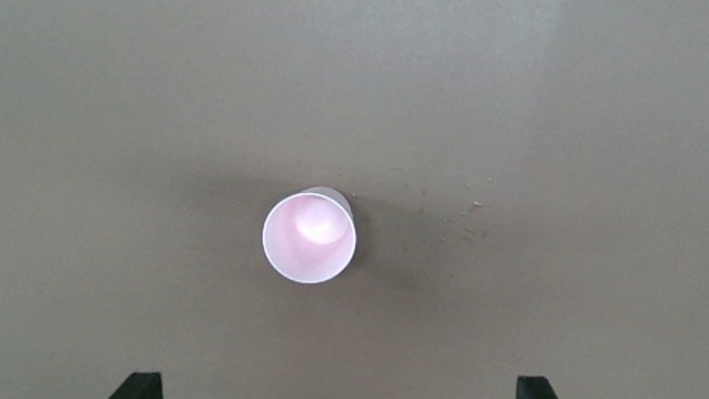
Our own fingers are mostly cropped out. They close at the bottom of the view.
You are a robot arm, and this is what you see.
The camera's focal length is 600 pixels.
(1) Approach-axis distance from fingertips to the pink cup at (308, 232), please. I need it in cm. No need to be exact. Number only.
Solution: 40
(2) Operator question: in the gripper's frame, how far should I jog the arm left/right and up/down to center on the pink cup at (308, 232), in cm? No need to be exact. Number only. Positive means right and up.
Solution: [-6, -4]
